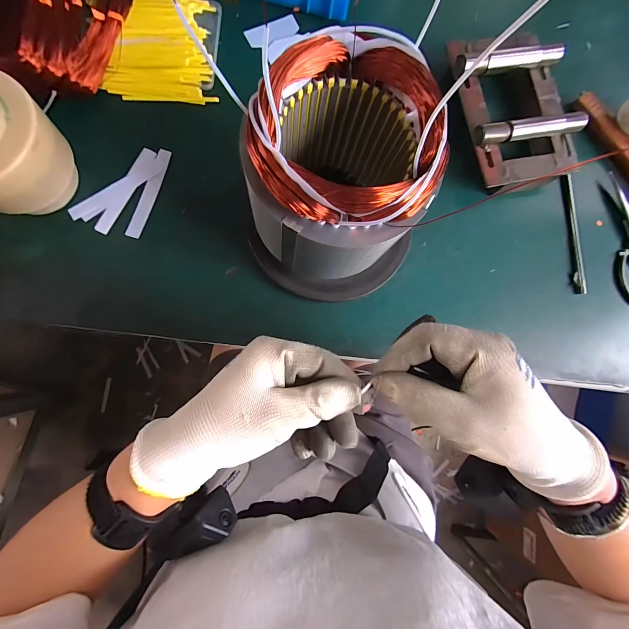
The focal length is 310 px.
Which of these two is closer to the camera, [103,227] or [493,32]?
[103,227]

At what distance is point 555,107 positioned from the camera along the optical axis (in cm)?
39.9

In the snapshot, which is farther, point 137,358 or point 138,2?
point 137,358

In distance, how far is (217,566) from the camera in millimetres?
216

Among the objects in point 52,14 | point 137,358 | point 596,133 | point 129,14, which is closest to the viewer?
point 52,14

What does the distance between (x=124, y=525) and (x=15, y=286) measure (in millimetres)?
296

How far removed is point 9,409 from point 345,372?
3.121 feet

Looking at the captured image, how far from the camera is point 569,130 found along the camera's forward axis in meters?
0.38

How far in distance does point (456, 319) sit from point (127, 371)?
1082mm

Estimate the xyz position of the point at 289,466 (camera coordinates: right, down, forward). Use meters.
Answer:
(-0.032, 0.192, 0.395)

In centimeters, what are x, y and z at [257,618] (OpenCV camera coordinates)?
(-3.4, 17.9, 18.4)

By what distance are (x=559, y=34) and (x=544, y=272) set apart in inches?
14.28

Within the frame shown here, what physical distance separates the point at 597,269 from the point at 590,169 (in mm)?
140

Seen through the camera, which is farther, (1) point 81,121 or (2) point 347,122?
(1) point 81,121

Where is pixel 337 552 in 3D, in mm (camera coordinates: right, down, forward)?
(17, 177, 233)

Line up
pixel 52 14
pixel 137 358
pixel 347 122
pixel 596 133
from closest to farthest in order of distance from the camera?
pixel 347 122, pixel 52 14, pixel 596 133, pixel 137 358

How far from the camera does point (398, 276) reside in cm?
37.9

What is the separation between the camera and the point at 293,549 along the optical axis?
0.23m

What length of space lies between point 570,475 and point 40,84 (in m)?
0.57

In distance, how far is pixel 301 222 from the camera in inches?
8.97

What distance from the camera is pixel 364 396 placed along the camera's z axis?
0.677 feet

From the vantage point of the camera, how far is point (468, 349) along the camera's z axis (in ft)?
0.60

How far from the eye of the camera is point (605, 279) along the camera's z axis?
0.41 meters
